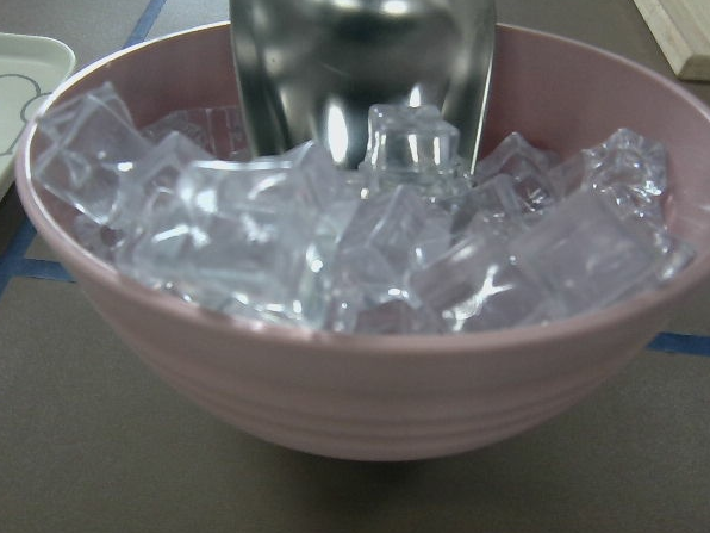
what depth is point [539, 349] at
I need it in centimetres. 10.0 centimeters or so.
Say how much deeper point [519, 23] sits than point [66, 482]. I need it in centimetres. Approximately 20.1 centimeters.
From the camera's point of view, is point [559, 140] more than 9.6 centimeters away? yes
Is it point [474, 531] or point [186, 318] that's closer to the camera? I'd say point [186, 318].
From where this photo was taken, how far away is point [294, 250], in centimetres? The depth is 11.9 centimeters.
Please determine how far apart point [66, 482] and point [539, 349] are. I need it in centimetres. It's about 17.5 centimeters.
